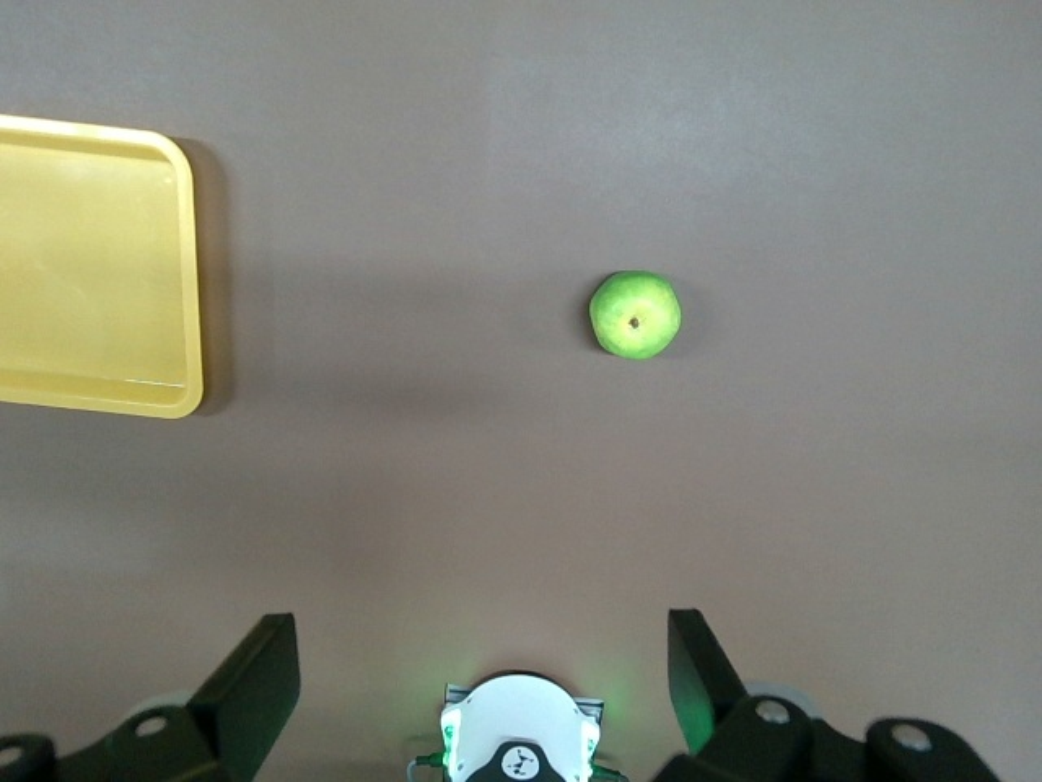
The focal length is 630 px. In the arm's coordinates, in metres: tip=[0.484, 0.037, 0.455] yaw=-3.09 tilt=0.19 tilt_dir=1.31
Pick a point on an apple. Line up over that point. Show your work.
Apple: pixel (635, 310)
Spot straight below the gripper: (536, 316)
Error right in the picture ≈ 0.086 m
Error up in the picture ≈ 0.017 m
Picture right, in the arm's axes = (cos(yaw), sin(yaw)) = (cos(-3.09), sin(-3.09)) = (-0.999, -0.052)
Picture up, in the arm's axes = (-sin(yaw), cos(yaw)) = (0.052, -0.999)
Move = error right × picture right + error up × picture up = 0.086 × (-0.999, -0.052) + 0.017 × (0.052, -0.999) = (-0.085, -0.021) m
Goal = tip + move = (0.484, 0.037) + (-0.085, -0.021) = (0.399, 0.016) m
Length of the move = √((-0.085)² + (-0.021)²) = 0.088 m
Lined up before moving (within 0.02 m)? 0.088 ≥ 0.02, so no
